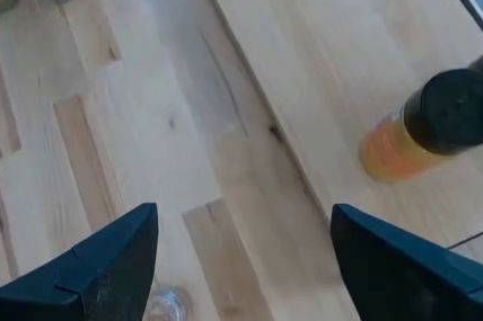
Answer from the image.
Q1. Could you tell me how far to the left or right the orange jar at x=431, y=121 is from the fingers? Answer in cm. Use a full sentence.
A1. I need to move sideways to line up with the orange jar at x=431, y=121, and the move is 10.6 cm to the right.

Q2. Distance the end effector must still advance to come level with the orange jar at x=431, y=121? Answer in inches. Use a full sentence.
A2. Moving straight along its axis, the tool tip reaches the level of the orange jar at x=431, y=121 after 3.6 in.

